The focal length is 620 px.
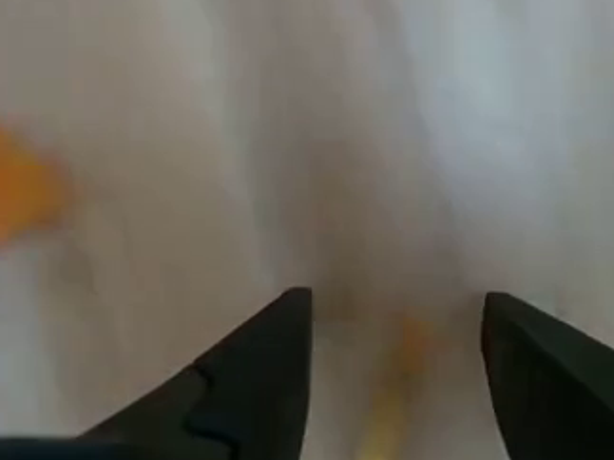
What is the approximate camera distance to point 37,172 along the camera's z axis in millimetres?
104

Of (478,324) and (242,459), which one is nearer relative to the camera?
(242,459)

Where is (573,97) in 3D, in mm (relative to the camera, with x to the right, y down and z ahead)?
(45, -23, 102)

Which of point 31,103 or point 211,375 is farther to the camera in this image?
point 31,103

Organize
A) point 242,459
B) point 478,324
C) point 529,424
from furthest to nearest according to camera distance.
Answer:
point 478,324, point 529,424, point 242,459

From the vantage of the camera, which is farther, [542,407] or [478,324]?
[478,324]

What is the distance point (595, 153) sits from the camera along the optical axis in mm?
102

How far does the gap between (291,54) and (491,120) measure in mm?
35

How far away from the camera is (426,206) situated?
0.341 ft

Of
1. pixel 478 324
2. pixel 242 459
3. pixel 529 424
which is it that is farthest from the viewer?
pixel 478 324

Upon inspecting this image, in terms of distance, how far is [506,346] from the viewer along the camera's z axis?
0.302ft

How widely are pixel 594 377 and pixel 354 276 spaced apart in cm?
4.4

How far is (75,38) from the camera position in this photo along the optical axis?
0.102 m

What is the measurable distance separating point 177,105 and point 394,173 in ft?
0.124

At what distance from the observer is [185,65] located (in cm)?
10.2

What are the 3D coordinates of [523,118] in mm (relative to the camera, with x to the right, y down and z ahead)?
(37, -19, 102)

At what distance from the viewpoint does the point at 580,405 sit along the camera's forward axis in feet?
0.229

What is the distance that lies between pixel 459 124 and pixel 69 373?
0.257 feet

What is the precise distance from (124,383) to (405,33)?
7.6cm

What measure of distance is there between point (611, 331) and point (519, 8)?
5.8 cm

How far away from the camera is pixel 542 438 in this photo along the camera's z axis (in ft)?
0.265

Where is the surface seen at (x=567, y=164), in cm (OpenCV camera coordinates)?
(4.5, -1.1, 10.3)

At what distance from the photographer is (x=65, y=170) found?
0.104 metres
